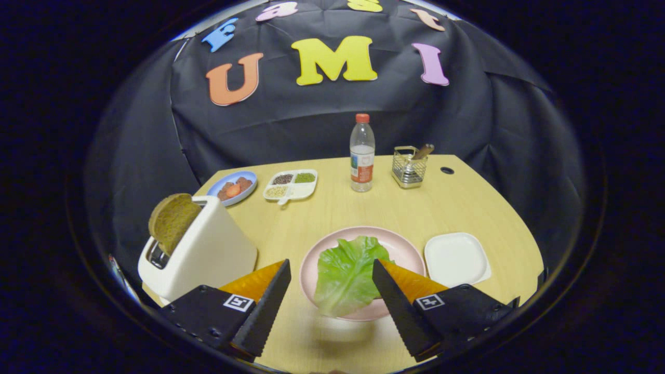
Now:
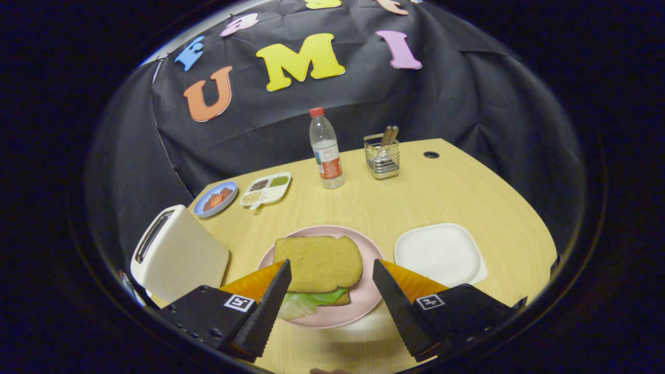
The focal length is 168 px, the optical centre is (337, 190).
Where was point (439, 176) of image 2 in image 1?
[454, 191]
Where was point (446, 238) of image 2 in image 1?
[461, 244]
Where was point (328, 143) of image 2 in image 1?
[367, 150]
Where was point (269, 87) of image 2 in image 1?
[299, 81]
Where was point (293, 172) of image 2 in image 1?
[318, 170]
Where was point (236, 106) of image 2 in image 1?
[261, 95]
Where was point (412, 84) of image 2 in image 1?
[437, 99]
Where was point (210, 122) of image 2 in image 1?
[230, 107]
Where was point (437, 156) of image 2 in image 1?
[452, 172]
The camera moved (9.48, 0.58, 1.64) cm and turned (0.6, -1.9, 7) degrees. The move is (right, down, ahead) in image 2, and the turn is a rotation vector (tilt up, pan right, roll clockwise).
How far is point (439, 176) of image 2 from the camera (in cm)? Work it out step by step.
Same point in image 1: (454, 191)
Lens distortion: too large to triangulate
Depth ≈ 39.8 cm
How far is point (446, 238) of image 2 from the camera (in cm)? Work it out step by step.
Same point in image 1: (461, 244)
Lens distortion: too large to triangulate
Depth ≈ 23.4 cm
